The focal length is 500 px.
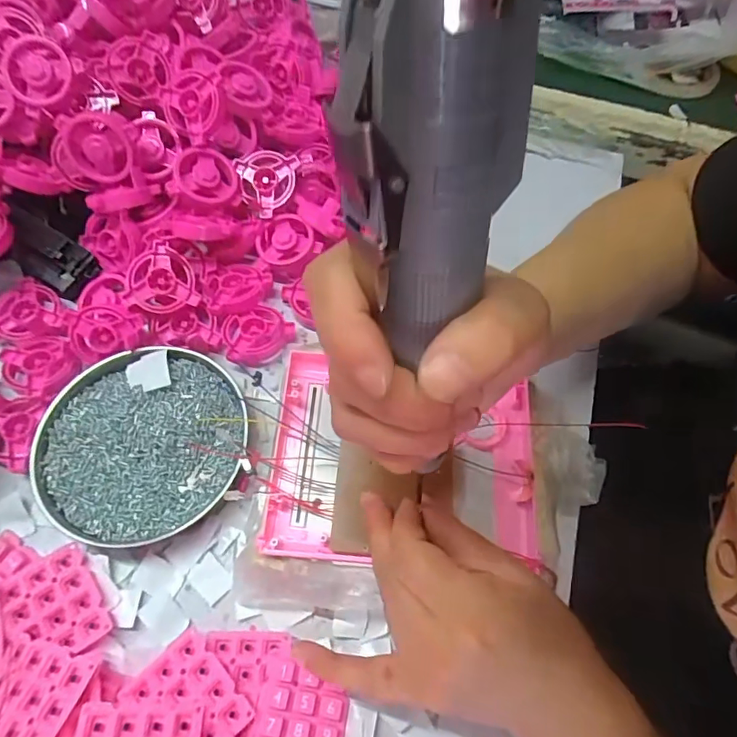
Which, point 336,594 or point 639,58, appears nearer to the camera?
point 336,594

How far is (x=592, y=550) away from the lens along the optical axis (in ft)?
1.656

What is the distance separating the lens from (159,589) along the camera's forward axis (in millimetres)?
314

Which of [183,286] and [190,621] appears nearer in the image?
[190,621]

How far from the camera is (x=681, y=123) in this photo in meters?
0.506

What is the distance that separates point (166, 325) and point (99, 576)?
0.583 ft

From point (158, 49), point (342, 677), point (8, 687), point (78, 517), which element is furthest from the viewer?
point (158, 49)

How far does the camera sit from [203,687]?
0.922ft

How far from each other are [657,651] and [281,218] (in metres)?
0.521

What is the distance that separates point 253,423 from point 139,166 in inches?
8.67

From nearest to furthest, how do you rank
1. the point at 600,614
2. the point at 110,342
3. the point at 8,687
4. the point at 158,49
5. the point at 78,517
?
the point at 8,687 → the point at 78,517 → the point at 110,342 → the point at 158,49 → the point at 600,614

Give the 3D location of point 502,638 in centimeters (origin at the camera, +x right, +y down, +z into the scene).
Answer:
(5.7, 11.5, 21.3)

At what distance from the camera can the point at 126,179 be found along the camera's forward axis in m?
0.386

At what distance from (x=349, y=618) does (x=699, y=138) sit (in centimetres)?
53.9

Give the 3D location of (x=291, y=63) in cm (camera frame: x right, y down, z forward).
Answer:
(-6.6, -26.2, 43.0)

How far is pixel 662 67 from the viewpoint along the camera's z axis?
1.700 ft

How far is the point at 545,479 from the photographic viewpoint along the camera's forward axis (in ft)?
1.055

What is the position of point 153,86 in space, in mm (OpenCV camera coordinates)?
(-171, -225, 400)

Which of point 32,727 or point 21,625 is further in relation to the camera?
point 21,625

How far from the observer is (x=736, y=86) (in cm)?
55.2

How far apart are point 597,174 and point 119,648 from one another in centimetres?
56.6

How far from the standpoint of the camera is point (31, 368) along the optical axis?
14.21 inches

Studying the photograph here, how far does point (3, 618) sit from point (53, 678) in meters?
0.052
